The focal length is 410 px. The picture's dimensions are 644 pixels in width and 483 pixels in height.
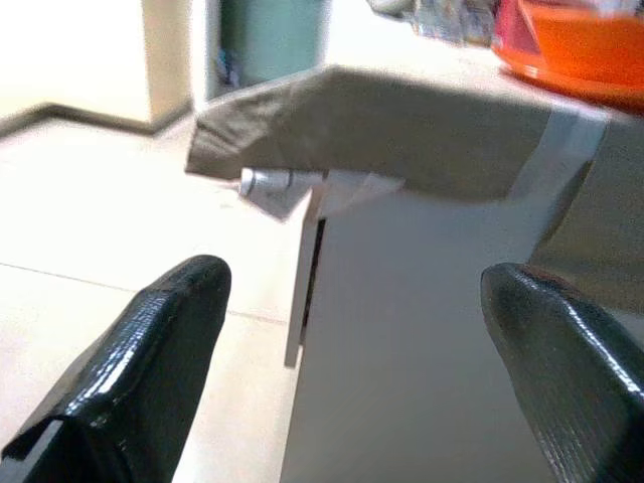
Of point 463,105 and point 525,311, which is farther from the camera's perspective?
point 463,105

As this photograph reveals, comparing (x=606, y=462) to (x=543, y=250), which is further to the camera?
(x=543, y=250)

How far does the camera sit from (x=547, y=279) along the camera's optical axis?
0.08 meters

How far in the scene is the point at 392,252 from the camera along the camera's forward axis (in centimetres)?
45.1

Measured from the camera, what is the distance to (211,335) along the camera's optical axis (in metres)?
0.09

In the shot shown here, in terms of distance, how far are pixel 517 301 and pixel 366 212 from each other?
0.34 meters

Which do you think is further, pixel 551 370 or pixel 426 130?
pixel 426 130

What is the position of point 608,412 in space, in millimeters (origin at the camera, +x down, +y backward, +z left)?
(26, -61, -43)

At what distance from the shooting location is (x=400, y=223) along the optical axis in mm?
428

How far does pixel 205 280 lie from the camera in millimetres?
87

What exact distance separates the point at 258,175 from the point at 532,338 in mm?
310

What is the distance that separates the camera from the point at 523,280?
8.5 cm

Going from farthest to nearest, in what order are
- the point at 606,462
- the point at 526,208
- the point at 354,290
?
the point at 354,290 > the point at 526,208 > the point at 606,462

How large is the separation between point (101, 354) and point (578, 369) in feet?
0.26

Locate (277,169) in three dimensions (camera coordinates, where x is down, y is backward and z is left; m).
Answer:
(-0.065, -0.373, 0.045)

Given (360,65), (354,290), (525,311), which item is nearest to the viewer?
(525,311)

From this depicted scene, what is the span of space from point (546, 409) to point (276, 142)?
1.052 ft

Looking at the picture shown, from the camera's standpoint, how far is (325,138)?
14.22 inches

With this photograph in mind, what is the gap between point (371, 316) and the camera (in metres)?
0.52

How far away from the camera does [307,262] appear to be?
49.0 cm

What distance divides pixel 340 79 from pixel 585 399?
0.31 m

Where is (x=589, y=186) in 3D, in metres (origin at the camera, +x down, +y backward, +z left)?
(-0.050, -0.371, -0.240)

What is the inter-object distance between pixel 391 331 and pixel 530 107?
0.31 meters
